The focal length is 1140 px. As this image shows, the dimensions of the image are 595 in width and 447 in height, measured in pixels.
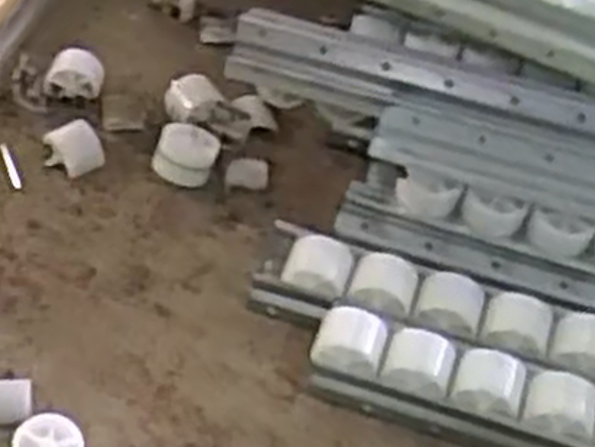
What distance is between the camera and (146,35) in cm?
78.7

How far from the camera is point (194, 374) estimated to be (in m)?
0.617

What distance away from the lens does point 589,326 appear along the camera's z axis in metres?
0.619

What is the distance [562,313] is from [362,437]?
12.3cm

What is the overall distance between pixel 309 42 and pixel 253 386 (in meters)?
0.199

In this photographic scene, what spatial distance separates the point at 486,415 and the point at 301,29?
9.66 inches

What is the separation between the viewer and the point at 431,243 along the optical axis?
0.638 metres

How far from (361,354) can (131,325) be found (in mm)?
130

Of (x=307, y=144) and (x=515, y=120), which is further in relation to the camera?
(x=307, y=144)

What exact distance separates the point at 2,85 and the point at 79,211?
11.5cm

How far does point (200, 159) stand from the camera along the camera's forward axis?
0.683 meters

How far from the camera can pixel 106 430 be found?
0.592 m

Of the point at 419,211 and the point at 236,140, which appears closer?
the point at 419,211

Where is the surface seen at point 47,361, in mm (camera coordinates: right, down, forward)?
(-136, 75, 607)

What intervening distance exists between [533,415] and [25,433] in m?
0.250

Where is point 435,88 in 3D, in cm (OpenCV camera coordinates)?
(7.4, -7.4, 64.9)

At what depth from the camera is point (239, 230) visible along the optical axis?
674 millimetres

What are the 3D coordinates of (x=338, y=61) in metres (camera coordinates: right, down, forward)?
(0.022, -0.091, 0.663)

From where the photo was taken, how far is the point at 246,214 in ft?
2.237

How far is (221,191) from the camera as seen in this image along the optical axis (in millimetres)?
691
